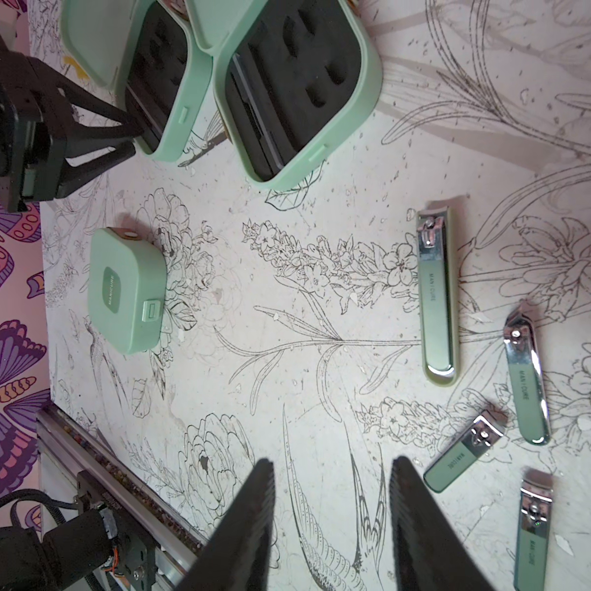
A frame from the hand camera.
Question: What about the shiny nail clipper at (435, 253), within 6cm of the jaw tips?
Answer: No

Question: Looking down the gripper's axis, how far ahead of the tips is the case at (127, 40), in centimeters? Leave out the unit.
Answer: 30.5

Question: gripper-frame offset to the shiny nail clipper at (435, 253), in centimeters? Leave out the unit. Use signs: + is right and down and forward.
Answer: 5.0, -2.9, 9.2

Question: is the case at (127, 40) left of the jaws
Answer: Yes

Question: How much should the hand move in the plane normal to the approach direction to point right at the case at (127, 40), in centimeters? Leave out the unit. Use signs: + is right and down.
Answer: -19.2, -14.3

